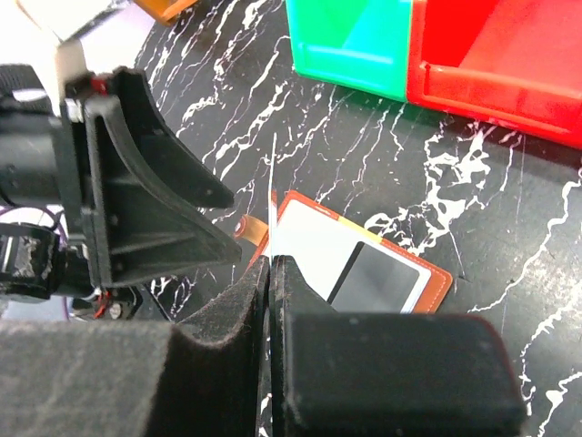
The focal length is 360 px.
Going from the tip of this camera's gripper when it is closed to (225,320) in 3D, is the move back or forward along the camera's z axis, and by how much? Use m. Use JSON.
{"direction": "back", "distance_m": 0.070}

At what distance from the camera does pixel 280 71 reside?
392 millimetres

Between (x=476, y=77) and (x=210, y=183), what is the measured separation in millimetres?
198

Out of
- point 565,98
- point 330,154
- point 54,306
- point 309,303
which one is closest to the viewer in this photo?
point 309,303

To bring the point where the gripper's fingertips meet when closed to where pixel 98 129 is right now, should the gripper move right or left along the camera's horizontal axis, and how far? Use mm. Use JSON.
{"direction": "left", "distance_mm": 79}

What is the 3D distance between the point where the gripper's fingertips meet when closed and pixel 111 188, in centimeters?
9.5

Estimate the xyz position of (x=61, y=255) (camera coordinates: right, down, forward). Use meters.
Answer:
(-0.275, 0.040, 0.423)

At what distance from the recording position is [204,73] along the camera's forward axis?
18.95 inches

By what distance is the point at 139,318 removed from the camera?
424mm

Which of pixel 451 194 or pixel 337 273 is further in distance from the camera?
pixel 337 273

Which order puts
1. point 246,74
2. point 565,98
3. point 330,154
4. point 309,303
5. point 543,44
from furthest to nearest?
point 246,74, point 330,154, point 543,44, point 565,98, point 309,303

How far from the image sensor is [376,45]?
0.322 m

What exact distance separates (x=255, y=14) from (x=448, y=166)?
33.5 cm

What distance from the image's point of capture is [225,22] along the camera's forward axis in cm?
48.5

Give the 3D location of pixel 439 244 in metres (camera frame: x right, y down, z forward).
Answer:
(0.102, 0.016, 0.247)

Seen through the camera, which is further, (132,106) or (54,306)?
(54,306)

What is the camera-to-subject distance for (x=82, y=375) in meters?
0.030

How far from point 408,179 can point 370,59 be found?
94 millimetres

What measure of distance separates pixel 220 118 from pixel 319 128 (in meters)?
0.151

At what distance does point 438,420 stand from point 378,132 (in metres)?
0.292

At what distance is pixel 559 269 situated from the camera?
20.4 cm

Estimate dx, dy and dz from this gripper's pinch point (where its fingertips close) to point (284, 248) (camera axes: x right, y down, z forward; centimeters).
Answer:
(0.2, 0.6, 15.9)

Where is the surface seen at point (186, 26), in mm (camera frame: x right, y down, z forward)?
(-161, -300, 546)

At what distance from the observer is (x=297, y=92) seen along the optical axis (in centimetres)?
36.8

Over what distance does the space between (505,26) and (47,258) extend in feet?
1.605

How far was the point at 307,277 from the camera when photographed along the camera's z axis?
11.33 inches

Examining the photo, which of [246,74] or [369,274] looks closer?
[369,274]
